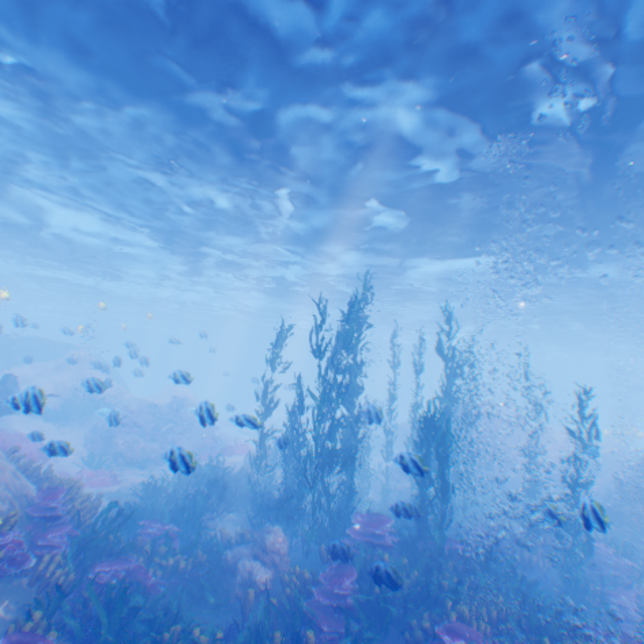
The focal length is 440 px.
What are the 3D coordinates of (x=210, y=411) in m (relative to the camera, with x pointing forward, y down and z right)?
(8.82, 1.82, -2.31)

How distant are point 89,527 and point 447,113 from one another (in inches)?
574

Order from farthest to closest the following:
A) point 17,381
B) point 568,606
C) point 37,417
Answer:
point 37,417, point 17,381, point 568,606

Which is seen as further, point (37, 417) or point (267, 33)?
point (37, 417)

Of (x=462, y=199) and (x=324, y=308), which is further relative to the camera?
(x=462, y=199)

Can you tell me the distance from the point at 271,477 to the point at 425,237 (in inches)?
516

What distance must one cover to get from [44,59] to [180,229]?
12.7m

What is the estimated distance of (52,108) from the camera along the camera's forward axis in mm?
12747

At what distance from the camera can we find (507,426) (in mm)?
27178

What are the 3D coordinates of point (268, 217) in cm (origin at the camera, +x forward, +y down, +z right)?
(2028, -499, -257)

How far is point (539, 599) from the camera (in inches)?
419

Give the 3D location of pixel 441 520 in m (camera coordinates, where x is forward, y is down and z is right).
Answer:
(11.02, 4.80, 2.86)

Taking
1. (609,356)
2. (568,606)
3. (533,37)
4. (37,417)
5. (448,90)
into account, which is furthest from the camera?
(609,356)

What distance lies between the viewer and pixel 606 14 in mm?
8465

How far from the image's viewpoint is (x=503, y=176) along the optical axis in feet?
48.7

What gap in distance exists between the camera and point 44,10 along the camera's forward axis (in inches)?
356

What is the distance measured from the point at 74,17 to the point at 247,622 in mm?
13307

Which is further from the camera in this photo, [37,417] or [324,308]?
[37,417]

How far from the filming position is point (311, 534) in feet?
40.0

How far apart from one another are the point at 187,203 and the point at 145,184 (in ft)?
7.09

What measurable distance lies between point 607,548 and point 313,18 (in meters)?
16.7

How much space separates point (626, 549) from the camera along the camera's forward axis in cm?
1608

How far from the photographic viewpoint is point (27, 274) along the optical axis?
4080 cm
